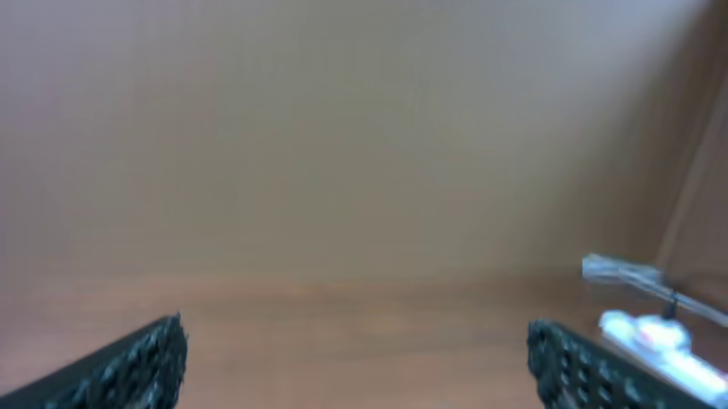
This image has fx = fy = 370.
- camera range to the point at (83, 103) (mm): 505
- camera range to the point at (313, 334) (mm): 517
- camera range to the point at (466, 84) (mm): 664
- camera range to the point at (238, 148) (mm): 583
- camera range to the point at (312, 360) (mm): 466
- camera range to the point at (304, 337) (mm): 506
